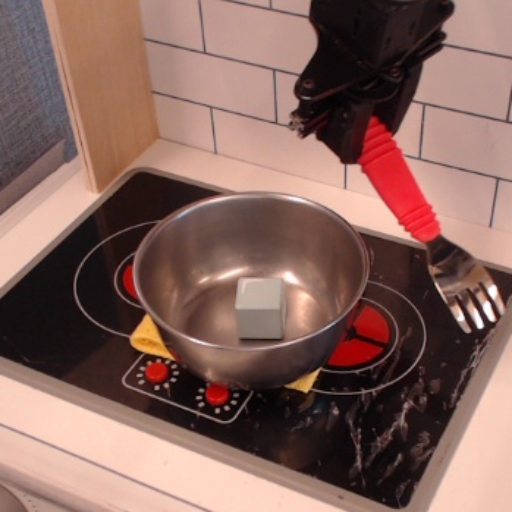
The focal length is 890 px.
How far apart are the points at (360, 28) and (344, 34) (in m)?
0.013
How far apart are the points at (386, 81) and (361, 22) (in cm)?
5.1
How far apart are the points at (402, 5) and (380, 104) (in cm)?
9.5
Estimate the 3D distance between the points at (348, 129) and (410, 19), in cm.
6.0
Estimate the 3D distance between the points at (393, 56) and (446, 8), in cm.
4.9
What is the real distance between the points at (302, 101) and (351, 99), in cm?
2.7
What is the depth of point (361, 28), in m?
0.409
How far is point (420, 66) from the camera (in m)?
0.449
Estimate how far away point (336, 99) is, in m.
0.433
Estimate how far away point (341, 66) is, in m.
0.420
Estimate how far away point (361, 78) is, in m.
0.420
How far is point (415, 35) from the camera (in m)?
0.424
